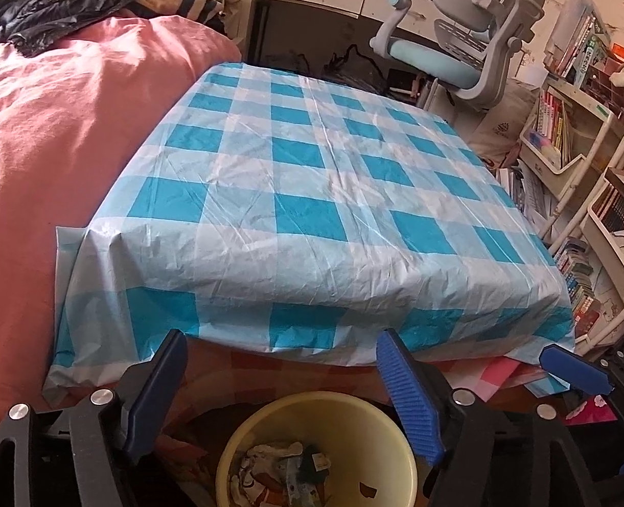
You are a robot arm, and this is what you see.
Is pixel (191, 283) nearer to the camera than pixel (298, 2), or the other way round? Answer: Pixel (191, 283), it seems.
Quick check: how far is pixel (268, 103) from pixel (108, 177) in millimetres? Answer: Close to 263 mm.
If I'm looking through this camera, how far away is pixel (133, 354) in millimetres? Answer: That's 194 mm.
